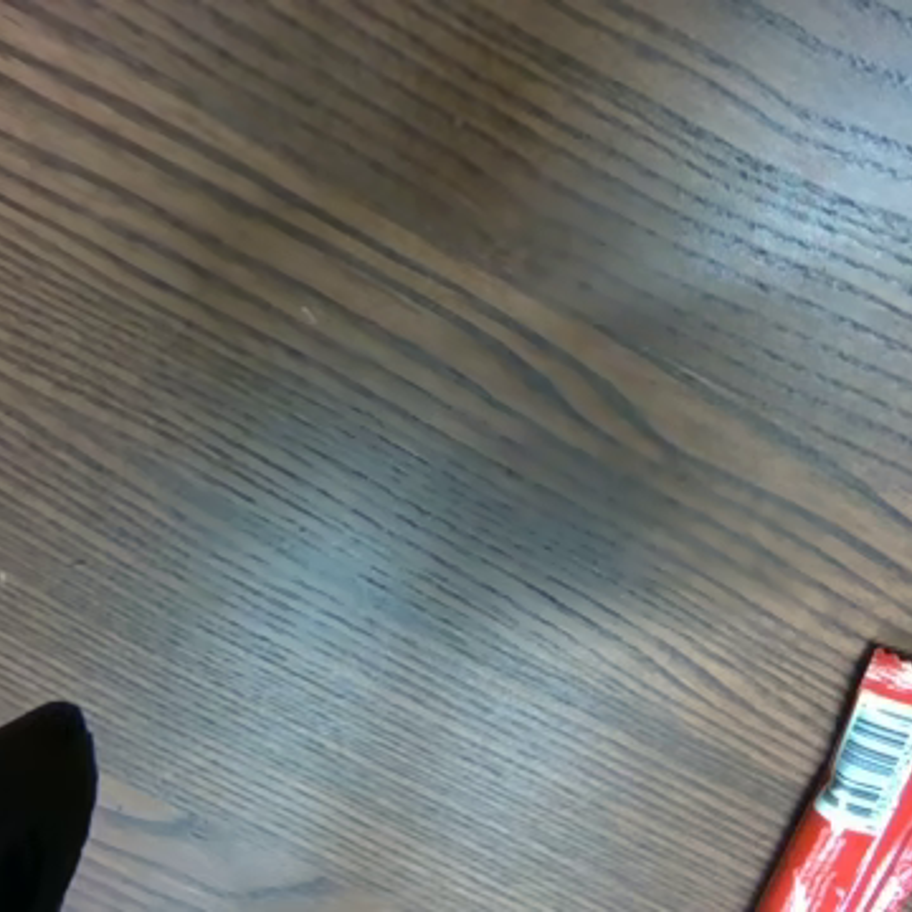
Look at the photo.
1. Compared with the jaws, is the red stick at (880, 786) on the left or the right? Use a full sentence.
The lateral correction needed for the red stick at (880, 786) is to the right.
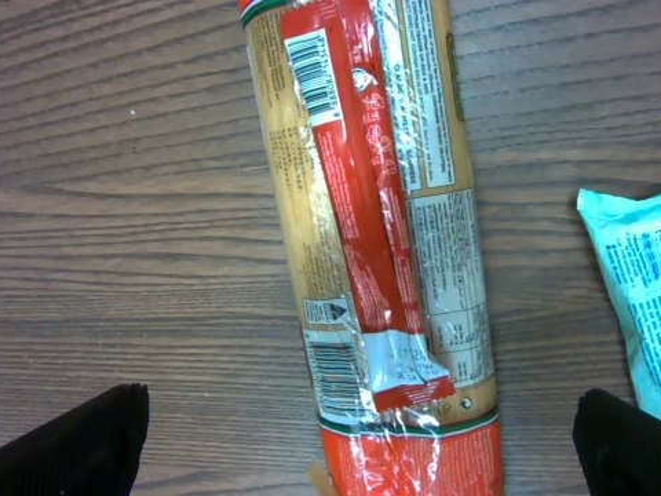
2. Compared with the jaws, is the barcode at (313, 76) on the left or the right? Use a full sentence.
The lateral correction needed for the barcode at (313, 76) is to the left.
